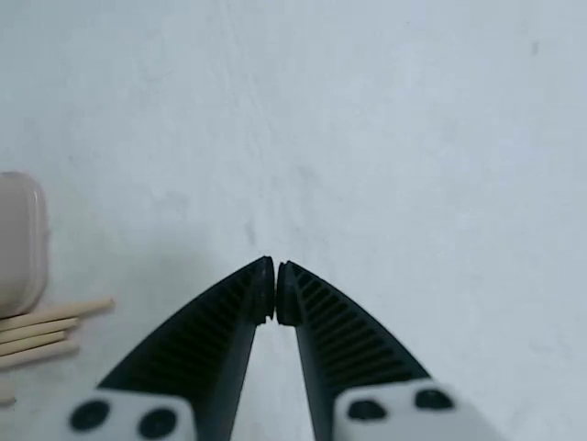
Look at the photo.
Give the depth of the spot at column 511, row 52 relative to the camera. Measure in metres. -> 0.213 m
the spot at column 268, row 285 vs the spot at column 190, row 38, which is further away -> The spot at column 190, row 38
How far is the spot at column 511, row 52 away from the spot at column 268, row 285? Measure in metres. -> 0.179 m
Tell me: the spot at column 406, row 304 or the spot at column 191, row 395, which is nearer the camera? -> The spot at column 191, row 395
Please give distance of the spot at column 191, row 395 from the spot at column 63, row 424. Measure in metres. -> 0.022 m
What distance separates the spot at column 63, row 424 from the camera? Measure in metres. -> 0.071 m
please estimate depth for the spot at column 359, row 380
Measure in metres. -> 0.086 m
